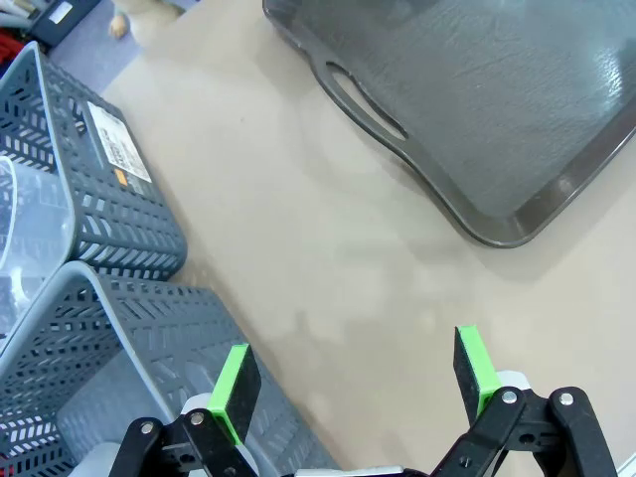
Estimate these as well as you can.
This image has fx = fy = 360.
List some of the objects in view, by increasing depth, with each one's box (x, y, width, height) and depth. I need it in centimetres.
1. gray plastic basket: [0, 43, 187, 236]; 17.0 cm
2. clear plastic container: [0, 156, 73, 179]; 20.2 cm
3. dark gray tray: [263, 0, 373, 247]; 22.7 cm
4. gray plastic basket: [0, 261, 336, 216]; 24.9 cm

